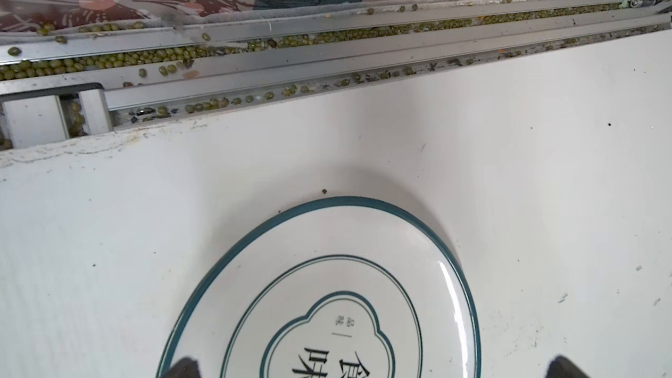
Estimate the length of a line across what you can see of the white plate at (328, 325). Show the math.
Actual size ≈ 17.7 cm
Edges: (166, 346), (479, 346)
Size in pixels = 479 − 166 = 313 px
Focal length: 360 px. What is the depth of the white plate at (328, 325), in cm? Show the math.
Depth = focal length × actual size / size in pixels = 360 × 17.7 / 313 = 20.4 cm
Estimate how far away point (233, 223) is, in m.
0.189
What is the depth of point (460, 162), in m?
0.257
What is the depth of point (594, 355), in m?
0.298
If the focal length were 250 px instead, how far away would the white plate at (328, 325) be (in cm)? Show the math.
Depth = focal length × actual size / size in pixels = 250 × 17.7 / 313 = 14.1 cm
